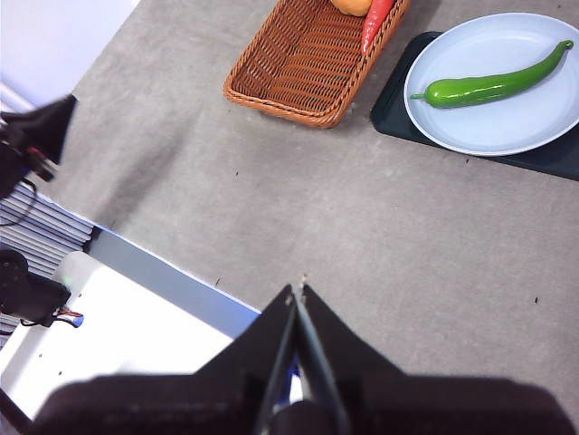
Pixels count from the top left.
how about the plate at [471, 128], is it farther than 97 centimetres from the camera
No
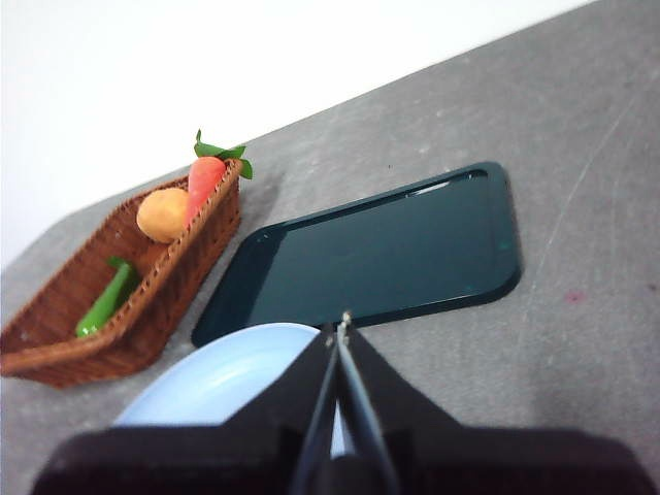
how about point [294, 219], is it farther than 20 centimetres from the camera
Yes
